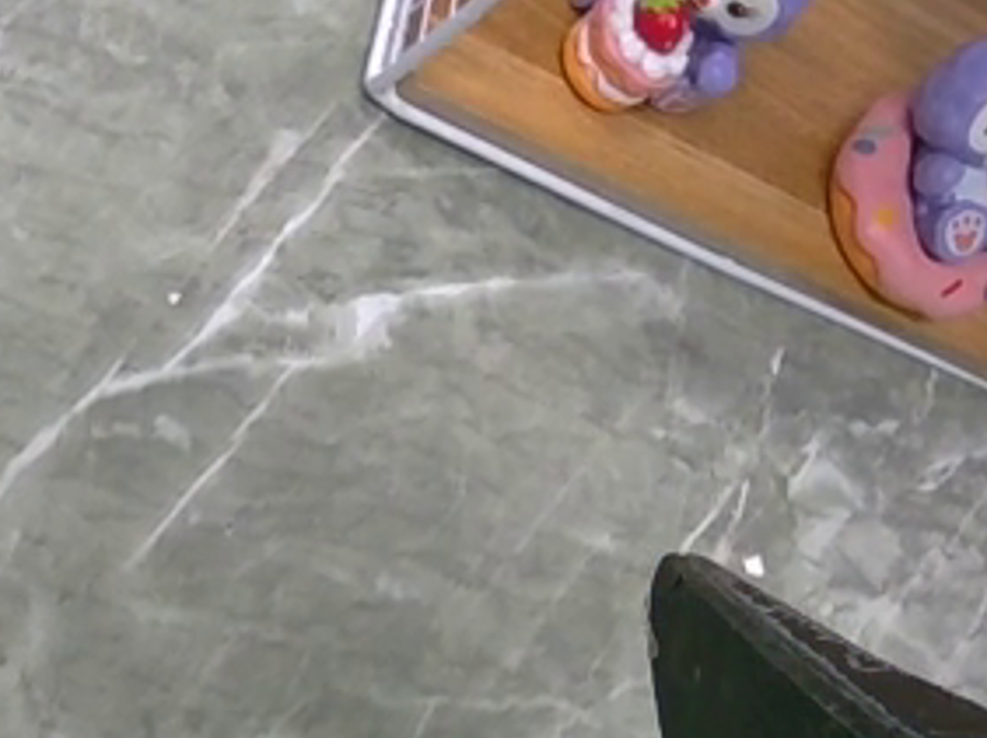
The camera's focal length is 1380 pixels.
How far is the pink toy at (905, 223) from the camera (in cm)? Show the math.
Actual span ~ 5.4 cm
Edges: (847, 142), (967, 310)
Span in the image = sqrt((967 - 847)**2 + (310 - 142)**2) = 206 px
Distance from the camera = focal length * actual span / span in the image = 1380 * 5.4 / 206 = 36.2 cm
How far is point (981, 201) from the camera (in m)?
0.351
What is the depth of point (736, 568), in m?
0.346
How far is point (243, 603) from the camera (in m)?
0.290
